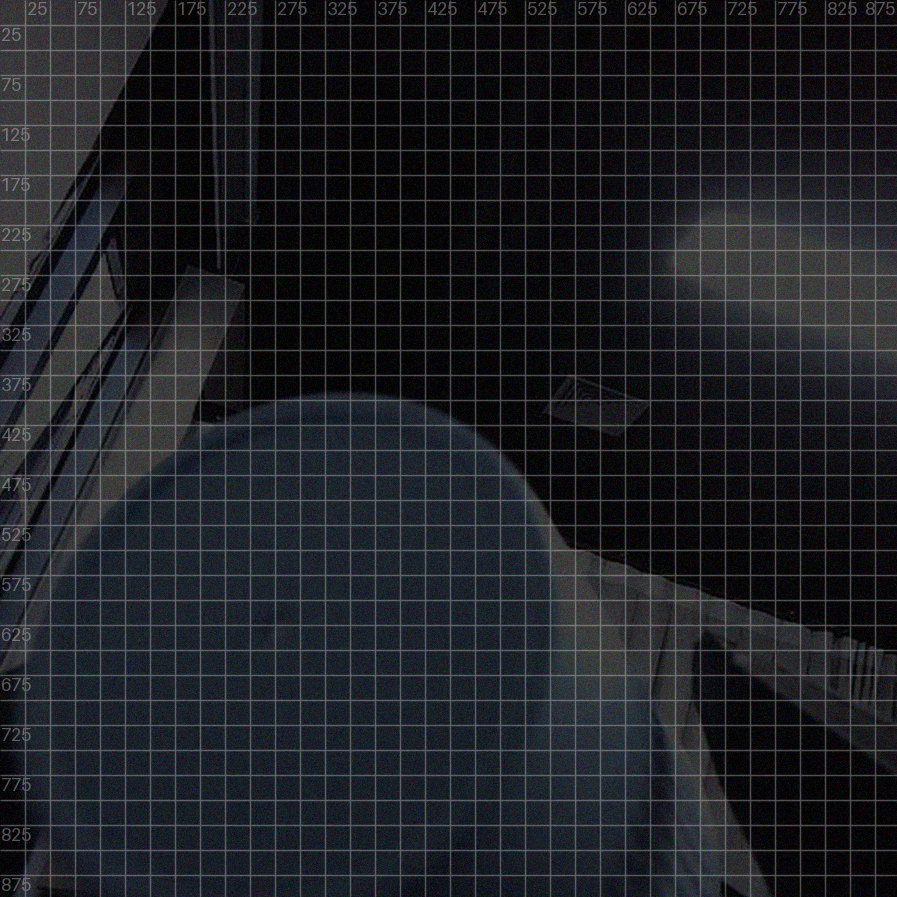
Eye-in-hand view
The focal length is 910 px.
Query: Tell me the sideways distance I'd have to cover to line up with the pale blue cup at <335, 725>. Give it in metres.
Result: left 0.005 m
